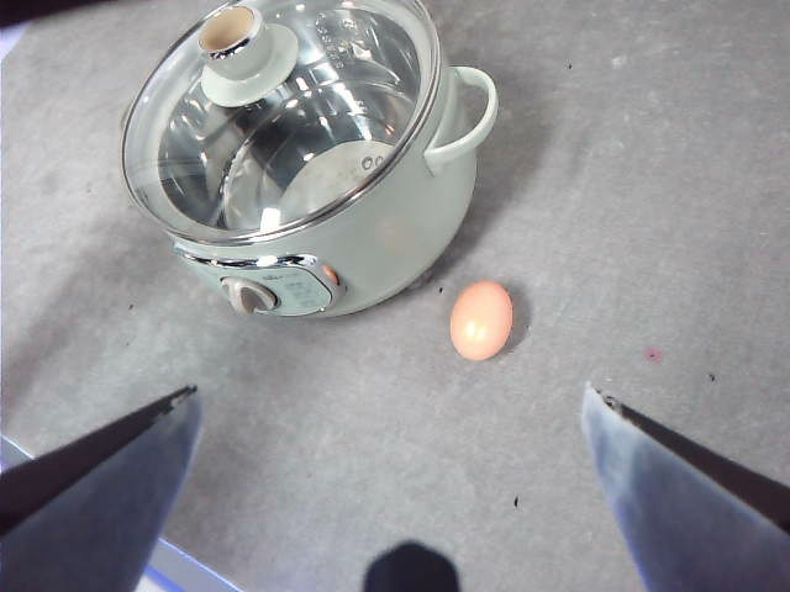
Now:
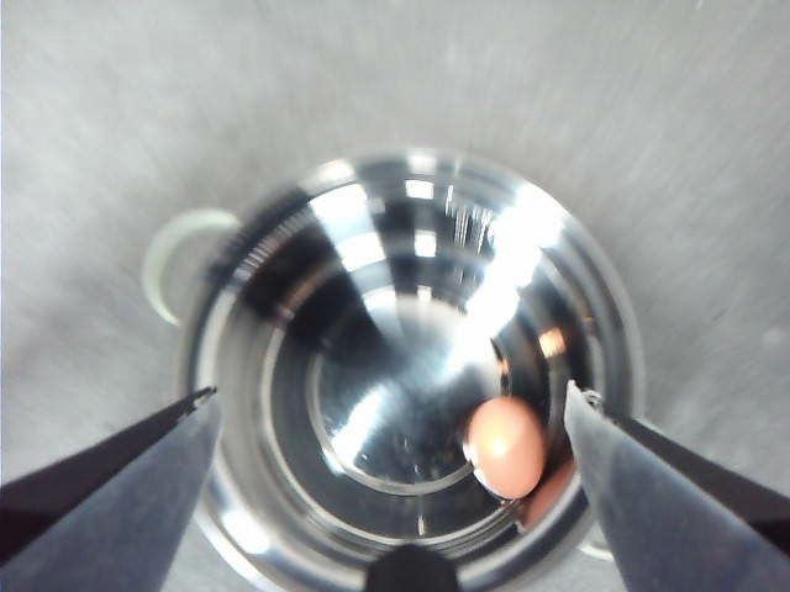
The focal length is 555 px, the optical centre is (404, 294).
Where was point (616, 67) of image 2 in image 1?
out of view
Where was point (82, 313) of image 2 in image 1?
[101, 247]
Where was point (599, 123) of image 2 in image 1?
out of view
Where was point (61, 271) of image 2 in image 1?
[84, 227]
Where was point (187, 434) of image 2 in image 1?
on the gripper
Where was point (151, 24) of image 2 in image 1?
[126, 66]
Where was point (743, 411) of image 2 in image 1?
[596, 122]
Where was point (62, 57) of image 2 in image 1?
[71, 107]
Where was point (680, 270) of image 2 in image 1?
[522, 56]
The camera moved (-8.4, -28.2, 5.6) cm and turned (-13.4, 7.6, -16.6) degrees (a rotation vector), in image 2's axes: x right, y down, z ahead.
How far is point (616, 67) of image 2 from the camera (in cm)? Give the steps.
Same point in image 1: out of view, so can't triangulate
Estimated depth ≈ 44.9 cm
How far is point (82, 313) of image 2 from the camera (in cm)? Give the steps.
Same point in image 1: (101, 247)
Lens distortion: small
Without the rotation = (101, 247) rotated by (13.4, -7.6, 16.6) degrees = (23, -11)
Parallax in y = -11 - 313 = -324 px
Pixels from centre = -11 - 294 = -305 px
Depth = (focal length · move down - pixels from centre · move ahead) / parallax = (555 · (-28.2) - (-305) · 5.6) / (-324) = (-15651 - (-1708)) / (-324) = -13943 / (-324) = 43.0 cm
